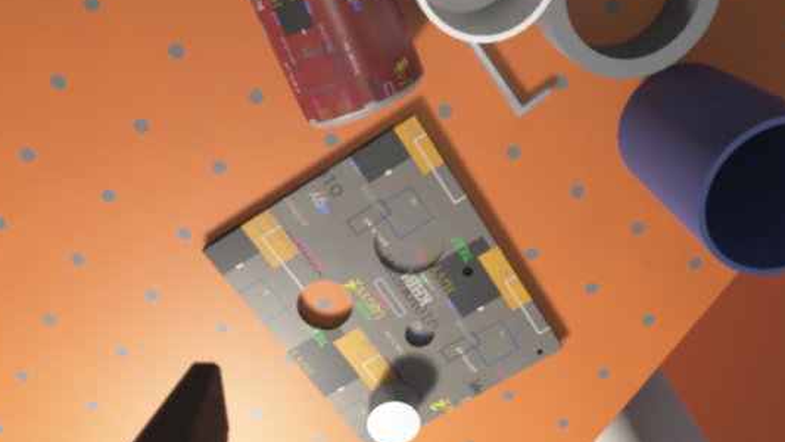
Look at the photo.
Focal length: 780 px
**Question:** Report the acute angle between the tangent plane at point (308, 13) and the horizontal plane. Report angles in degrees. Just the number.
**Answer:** 11

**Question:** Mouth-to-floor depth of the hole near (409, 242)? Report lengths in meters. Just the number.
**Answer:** 0.004

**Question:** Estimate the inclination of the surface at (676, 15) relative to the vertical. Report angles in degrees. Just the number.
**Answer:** 0

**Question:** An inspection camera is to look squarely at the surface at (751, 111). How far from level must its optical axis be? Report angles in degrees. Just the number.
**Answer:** 0

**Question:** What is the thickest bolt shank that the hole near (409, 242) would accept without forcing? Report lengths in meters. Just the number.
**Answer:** 0.047

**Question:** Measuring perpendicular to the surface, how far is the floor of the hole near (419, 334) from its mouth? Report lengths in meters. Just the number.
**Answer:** 0.007

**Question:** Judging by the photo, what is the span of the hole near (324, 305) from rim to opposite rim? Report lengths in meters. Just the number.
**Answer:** 0.039

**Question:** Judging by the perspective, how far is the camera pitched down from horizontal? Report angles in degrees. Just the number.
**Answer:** 69

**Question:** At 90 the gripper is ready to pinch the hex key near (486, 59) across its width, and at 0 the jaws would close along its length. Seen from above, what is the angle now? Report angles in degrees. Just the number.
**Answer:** 53

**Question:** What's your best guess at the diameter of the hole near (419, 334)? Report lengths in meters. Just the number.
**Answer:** 0.021

